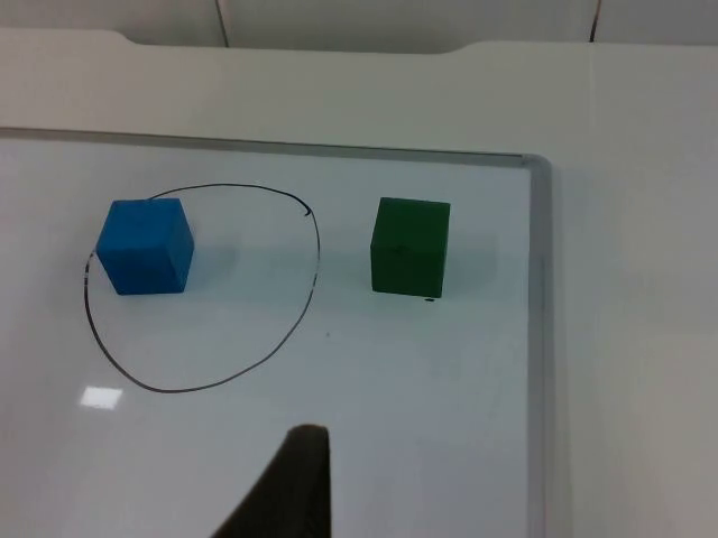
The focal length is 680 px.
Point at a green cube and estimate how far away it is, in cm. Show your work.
Position in the image: (411, 246)
Endpoints: (403, 293), (414, 200)
Size in the image = √((414 − 403)² + (293 − 200)²) = 94 px
Actual size ≈ 6.6 cm
Depth = focal length × actual size / size in the image = 680 × 6.6 / 94 = 47.7 cm
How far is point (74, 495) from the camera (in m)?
0.404
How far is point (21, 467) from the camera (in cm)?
41.9
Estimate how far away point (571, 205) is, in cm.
54.2
